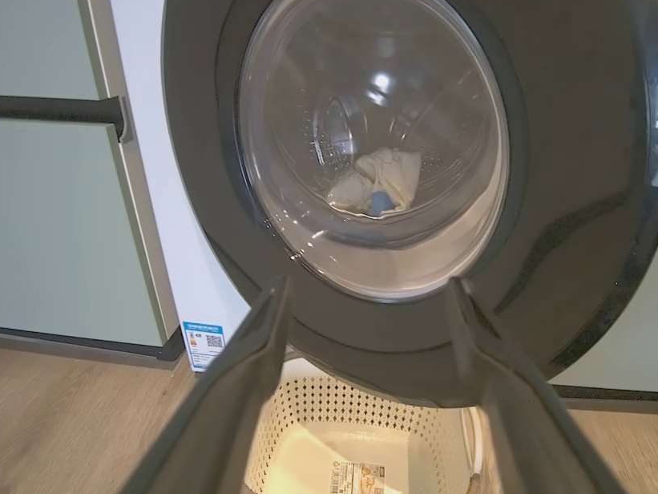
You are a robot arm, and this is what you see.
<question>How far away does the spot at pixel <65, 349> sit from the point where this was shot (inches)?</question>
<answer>about 33.5in</answer>
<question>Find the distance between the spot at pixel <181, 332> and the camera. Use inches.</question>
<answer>about 30.1in</answer>
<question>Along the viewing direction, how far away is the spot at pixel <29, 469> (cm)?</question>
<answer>about 64.1cm</answer>
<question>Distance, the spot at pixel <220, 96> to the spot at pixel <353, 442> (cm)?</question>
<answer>about 53.8cm</answer>
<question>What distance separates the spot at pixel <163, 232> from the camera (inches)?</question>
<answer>about 22.9in</answer>
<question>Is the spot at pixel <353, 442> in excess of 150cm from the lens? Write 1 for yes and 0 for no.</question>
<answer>0</answer>
